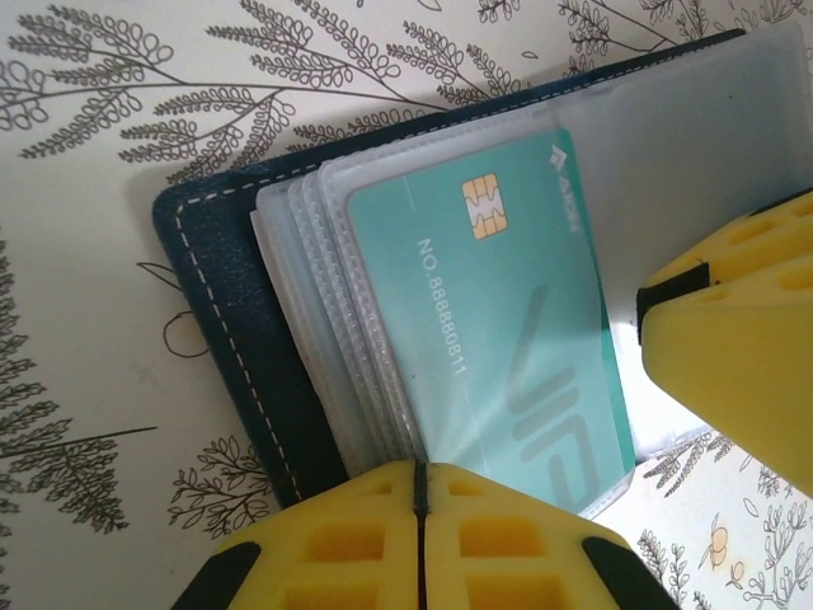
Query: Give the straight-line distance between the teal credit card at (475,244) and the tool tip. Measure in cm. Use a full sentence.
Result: Measured at the fingertips, my distance to the teal credit card at (475,244) is 4.7cm.
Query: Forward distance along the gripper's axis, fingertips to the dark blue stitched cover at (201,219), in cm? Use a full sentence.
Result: The fingertips would draw level with the dark blue stitched cover at (201,219) after a forward move of 0.7cm.
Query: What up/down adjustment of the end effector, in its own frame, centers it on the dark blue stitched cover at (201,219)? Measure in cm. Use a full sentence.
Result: For the arm to point straight at the dark blue stitched cover at (201,219), its up/down shift in the gripper's own frame is 5.0cm up.
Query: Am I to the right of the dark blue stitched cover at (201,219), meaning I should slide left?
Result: yes
